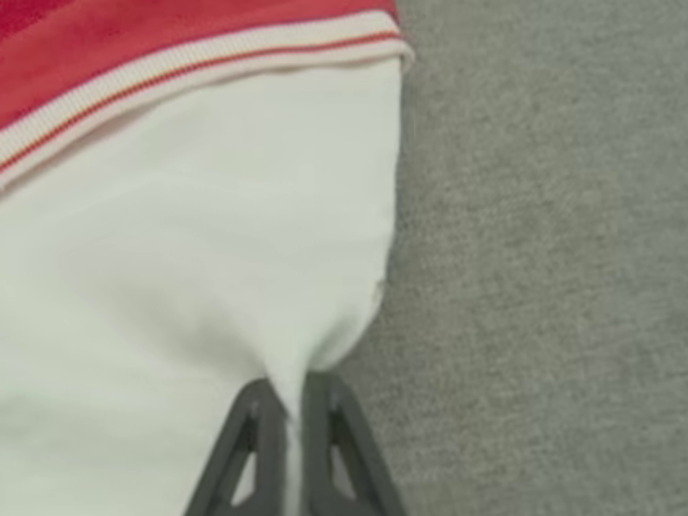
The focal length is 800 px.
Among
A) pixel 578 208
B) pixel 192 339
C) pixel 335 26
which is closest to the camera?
pixel 192 339

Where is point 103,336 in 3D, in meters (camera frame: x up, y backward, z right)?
(-0.014, -0.134, -0.041)

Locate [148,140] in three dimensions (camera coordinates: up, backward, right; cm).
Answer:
(2.4, -16.2, -4.0)

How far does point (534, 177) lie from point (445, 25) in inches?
2.11

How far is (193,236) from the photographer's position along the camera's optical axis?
5.67 inches

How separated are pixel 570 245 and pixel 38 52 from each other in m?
0.12

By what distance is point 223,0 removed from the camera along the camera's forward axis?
189 mm

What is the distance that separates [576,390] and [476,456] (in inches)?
0.80

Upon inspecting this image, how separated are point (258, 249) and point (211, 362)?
0.077 ft

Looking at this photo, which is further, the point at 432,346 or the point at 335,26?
the point at 335,26

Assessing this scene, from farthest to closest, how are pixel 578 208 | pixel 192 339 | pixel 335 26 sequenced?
1. pixel 335 26
2. pixel 578 208
3. pixel 192 339

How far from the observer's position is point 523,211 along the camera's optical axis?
0.510 feet

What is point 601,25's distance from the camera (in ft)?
0.63

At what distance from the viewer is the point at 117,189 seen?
0.504 ft

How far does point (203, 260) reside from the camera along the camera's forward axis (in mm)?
140

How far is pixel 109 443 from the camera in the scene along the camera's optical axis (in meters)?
0.12

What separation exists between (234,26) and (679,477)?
4.99 inches

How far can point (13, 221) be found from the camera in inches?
5.95

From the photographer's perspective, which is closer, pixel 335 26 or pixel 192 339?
pixel 192 339

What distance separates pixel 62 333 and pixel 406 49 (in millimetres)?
94

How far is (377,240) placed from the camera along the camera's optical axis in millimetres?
143

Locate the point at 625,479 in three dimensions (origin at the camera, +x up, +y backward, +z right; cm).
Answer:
(-3.3, -12.1, 4.2)
